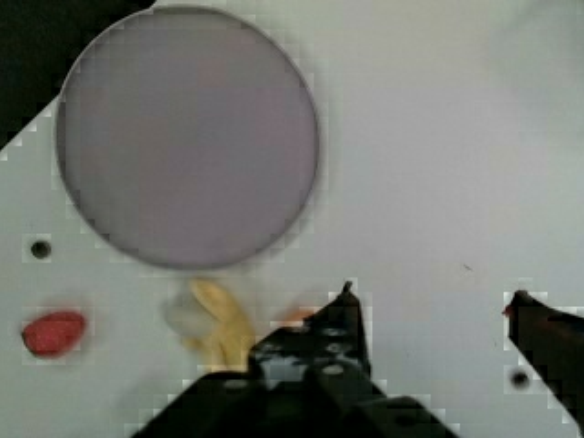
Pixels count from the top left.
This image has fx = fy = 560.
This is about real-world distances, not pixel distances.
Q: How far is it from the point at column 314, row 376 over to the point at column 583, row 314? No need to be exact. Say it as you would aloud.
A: fifty-one centimetres
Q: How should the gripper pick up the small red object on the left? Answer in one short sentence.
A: Close the fingers gently around its sides and lift straight up.
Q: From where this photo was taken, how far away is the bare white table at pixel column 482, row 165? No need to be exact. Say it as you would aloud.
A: fifty-four centimetres
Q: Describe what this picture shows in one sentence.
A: A dark robot gripper reaches over a white surface holding a round grey disc or plate, a red object, a yellow object and a partly hidden orange one.
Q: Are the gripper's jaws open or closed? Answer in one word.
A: Open
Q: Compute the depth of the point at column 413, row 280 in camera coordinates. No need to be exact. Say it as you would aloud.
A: fifty-four centimetres
